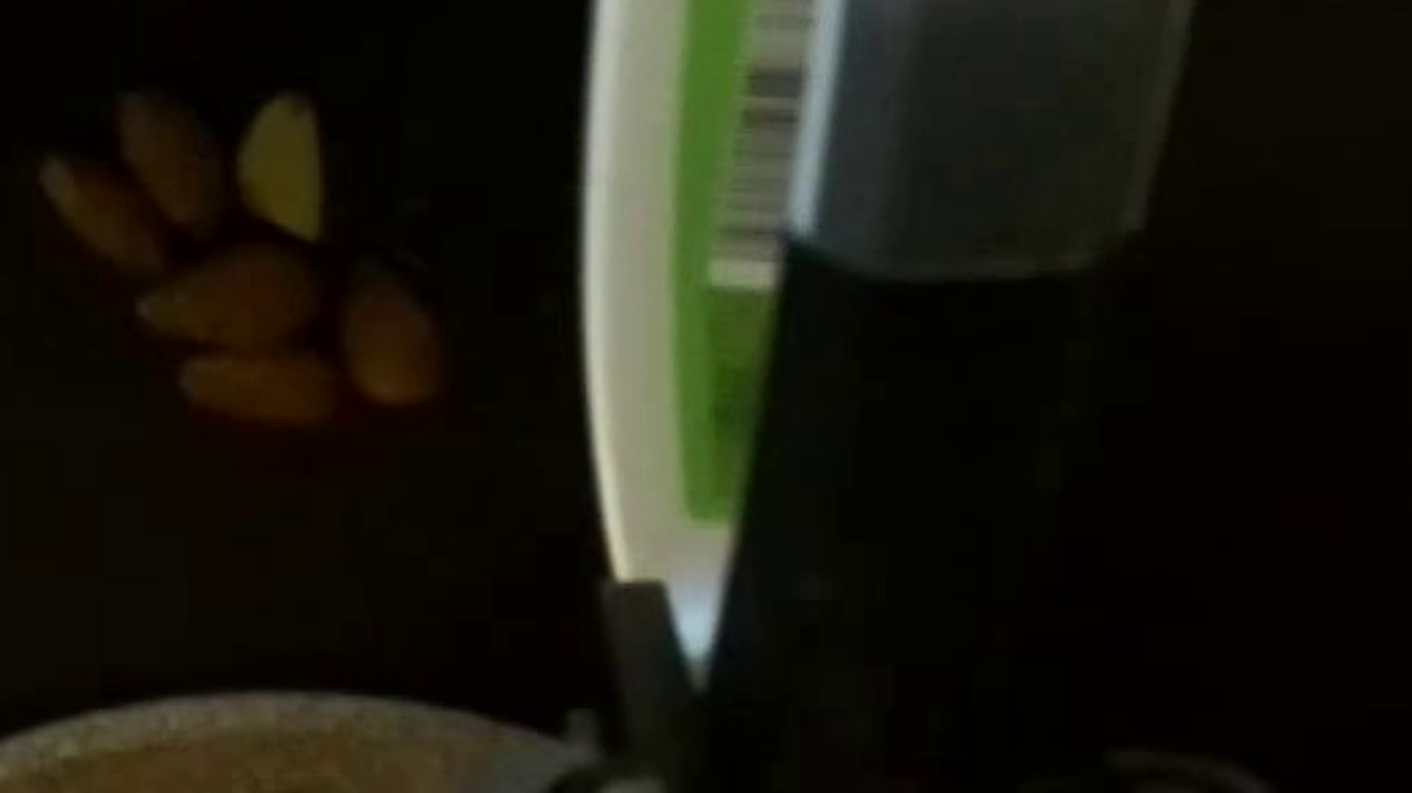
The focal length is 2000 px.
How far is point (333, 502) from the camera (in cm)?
24.5
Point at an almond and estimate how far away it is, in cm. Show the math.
Location: (243, 303)
Edges: (173, 338), (314, 267)
Apparent span = √((314 − 173)² + (338 − 267)²) = 158 px
Physical span ≈ 1.8 cm
Distance from the camera = focal length × physical span ÷ apparent span = 2000 × 1.8 ÷ 158 = 22.8 cm
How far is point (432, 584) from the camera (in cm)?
25.2
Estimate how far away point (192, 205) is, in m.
0.224
